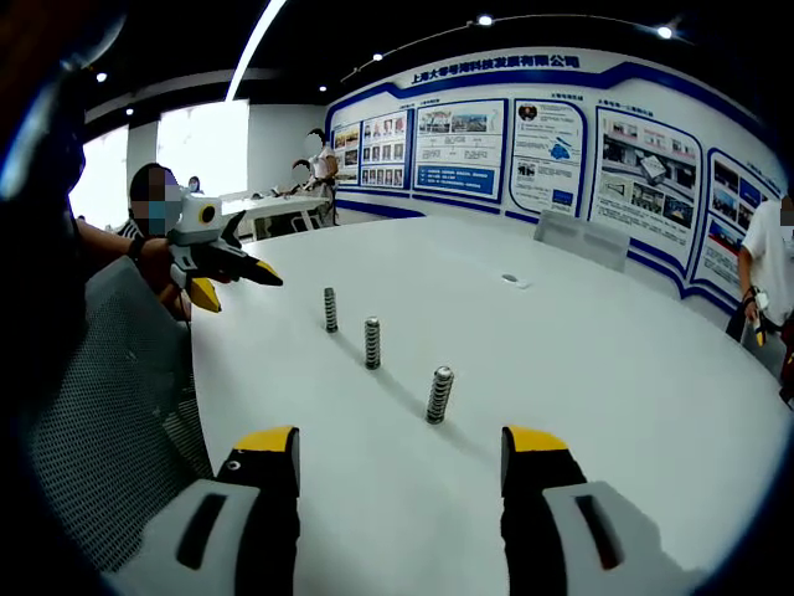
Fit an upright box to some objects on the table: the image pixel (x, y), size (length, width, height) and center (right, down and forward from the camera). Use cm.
1. metal spring: [443, 378], [1.4, 1.1, 5.8], [3.3, 8.3, 20.0] cm

